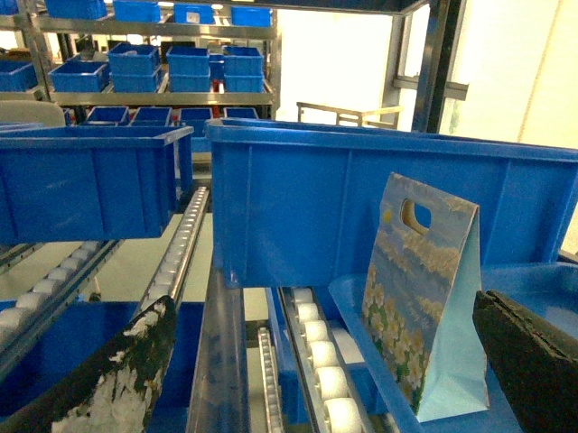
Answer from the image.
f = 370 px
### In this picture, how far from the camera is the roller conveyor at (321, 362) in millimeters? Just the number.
324

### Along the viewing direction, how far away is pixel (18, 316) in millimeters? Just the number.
386

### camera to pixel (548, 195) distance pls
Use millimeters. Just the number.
457

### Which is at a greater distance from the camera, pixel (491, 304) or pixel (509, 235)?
pixel (509, 235)

